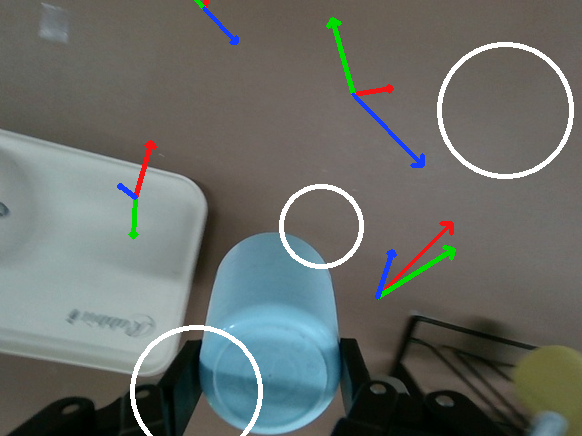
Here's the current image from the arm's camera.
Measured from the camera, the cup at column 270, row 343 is fourteen centimetres away.
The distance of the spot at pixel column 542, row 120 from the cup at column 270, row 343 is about forty centimetres.
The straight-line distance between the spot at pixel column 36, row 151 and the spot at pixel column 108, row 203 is eight centimetres.
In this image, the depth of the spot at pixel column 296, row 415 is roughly fourteen centimetres.
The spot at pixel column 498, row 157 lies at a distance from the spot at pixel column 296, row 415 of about thirty-six centimetres.
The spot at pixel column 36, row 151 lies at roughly thirty-four centimetres from the camera.
